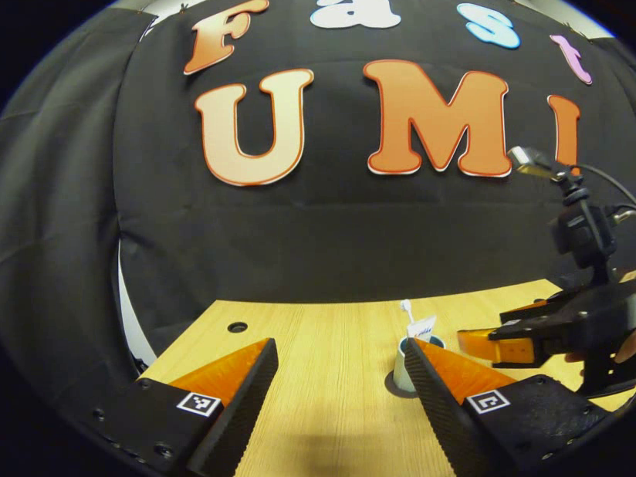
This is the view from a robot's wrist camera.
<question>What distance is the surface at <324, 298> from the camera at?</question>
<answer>71.8 cm</answer>
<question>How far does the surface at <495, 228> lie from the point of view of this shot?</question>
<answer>58.9 cm</answer>
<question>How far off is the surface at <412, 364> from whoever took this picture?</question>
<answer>13.0 cm</answer>
